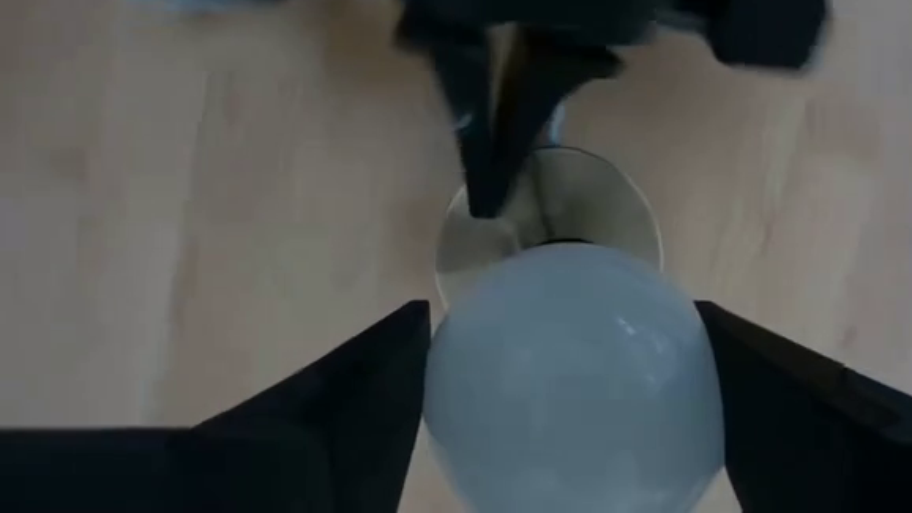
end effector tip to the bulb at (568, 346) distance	22 millimeters
